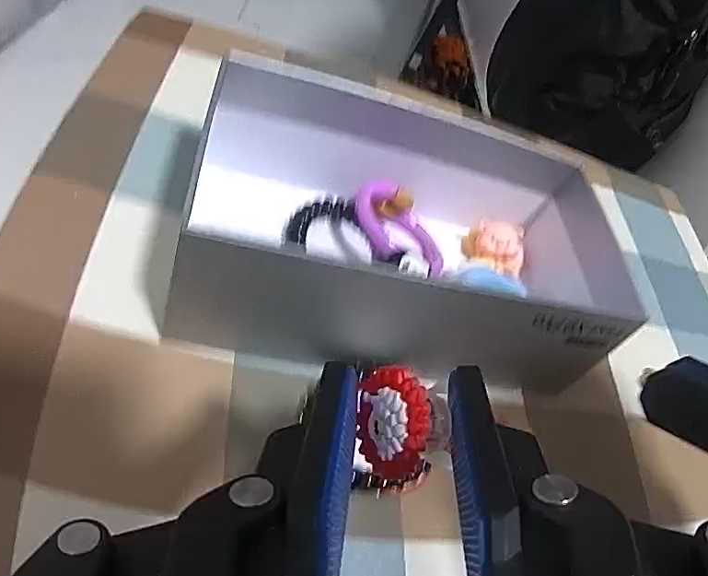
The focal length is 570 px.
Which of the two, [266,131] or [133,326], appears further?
[266,131]

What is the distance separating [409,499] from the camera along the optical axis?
0.196m

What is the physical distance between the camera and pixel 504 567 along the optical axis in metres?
0.069

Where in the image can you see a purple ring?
(407, 221)

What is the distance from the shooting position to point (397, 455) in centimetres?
11.3

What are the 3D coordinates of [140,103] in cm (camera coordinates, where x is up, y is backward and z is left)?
(9.0, -26.1, 10.9)

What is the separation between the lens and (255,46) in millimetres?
329

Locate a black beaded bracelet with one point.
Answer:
[312, 216]

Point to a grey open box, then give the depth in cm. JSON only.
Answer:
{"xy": [400, 317], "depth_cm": 19.0}

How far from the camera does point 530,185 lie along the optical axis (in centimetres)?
27.3

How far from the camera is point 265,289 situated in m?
0.175

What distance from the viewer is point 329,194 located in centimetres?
26.8

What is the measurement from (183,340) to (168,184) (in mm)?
79

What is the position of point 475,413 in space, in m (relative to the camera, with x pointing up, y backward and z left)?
(-0.023, -0.100, -0.022)

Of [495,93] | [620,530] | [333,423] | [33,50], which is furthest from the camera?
[33,50]

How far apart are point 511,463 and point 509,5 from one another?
49.15 inches

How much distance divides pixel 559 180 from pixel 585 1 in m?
0.372

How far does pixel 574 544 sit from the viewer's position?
2.63 inches

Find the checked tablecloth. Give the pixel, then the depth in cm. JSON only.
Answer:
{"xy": [105, 354], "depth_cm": 18.4}

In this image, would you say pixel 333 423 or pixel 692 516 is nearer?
pixel 333 423

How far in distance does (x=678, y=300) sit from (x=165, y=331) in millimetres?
316
